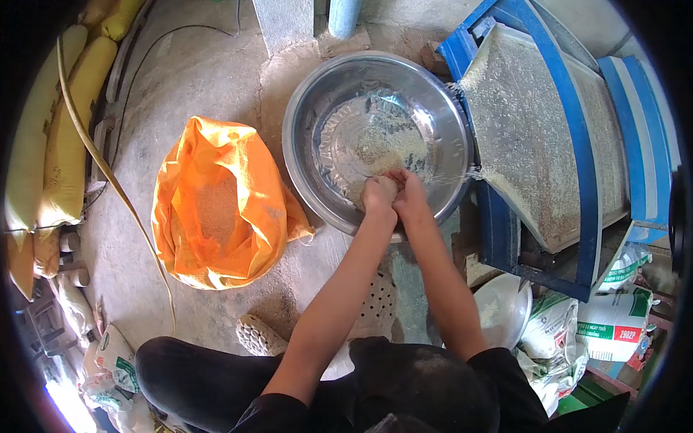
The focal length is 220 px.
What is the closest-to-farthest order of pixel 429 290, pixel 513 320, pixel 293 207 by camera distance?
pixel 429 290
pixel 293 207
pixel 513 320

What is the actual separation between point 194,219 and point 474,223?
2.660ft

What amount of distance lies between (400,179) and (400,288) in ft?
0.965

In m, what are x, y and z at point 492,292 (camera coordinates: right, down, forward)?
(0.502, 0.259, 0.611)

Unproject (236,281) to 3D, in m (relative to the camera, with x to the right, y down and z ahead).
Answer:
(-0.206, 0.121, 0.367)

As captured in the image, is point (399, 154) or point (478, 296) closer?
point (399, 154)

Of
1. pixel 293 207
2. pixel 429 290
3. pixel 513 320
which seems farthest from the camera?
pixel 513 320

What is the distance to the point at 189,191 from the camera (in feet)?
1.702

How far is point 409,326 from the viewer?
58.7cm

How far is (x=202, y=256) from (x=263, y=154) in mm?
355

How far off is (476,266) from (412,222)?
0.282m

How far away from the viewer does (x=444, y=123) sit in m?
0.489

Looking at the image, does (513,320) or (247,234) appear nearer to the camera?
(247,234)

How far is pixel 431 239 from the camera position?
38.0 centimetres

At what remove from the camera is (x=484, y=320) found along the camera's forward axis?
2.048 feet

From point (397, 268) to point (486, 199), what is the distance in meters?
0.290

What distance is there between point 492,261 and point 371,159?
39.4cm

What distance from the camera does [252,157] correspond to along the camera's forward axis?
1.190 ft

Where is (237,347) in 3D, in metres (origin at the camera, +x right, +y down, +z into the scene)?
(-0.358, 0.425, 0.568)

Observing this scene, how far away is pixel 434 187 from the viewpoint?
1.680 feet

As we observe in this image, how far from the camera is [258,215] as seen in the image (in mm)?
376

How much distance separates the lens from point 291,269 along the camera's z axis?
22.61 inches
